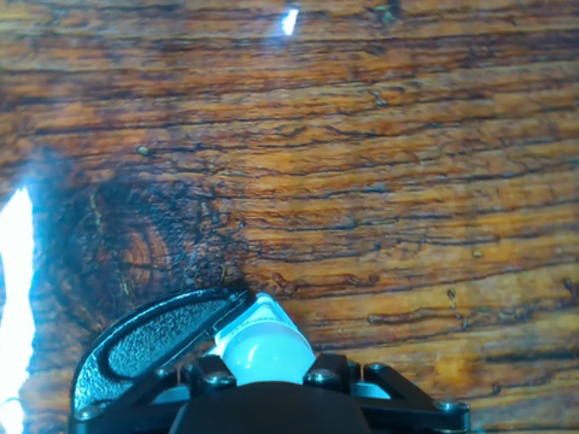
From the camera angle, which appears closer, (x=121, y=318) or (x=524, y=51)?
(x=121, y=318)

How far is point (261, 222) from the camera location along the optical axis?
36.5 cm

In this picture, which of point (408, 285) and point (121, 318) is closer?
point (121, 318)

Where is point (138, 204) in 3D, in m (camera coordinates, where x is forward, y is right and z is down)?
(0.355, -0.099, -0.008)

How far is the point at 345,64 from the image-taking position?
0.370m

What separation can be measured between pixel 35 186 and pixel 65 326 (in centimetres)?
9.2

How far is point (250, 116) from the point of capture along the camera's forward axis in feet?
1.192

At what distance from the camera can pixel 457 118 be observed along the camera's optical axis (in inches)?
14.94

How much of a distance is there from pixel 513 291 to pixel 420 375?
8.8cm

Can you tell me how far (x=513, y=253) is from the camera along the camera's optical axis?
384mm

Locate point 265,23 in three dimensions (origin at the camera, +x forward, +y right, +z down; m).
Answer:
(0.365, -0.016, -0.130)

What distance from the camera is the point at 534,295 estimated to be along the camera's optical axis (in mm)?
386

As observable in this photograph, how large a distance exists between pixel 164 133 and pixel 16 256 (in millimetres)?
122

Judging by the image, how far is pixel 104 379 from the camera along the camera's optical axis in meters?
0.339

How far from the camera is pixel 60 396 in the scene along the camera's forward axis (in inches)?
13.77

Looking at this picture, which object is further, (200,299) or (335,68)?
(335,68)

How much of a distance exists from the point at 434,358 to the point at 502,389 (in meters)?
0.053

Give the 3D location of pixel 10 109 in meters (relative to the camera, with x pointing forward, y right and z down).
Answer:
(0.343, -0.177, -0.068)

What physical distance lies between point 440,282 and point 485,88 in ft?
0.454

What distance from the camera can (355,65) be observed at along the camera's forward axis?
371mm

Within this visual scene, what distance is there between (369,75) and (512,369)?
226 millimetres
